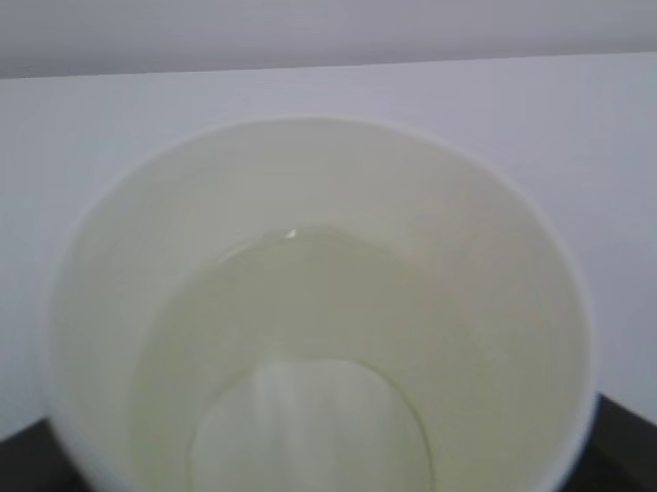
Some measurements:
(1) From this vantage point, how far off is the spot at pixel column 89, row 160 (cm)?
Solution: Approximately 22.4 cm.
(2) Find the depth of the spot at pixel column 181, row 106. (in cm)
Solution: The depth is 27.0 cm.
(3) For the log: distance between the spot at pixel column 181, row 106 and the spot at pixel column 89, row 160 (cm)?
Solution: About 6.4 cm, straight-line.
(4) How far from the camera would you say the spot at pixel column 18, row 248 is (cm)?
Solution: About 17.7 cm.
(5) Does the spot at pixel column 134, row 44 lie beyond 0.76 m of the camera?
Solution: No.
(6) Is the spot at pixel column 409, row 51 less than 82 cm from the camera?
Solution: Yes.
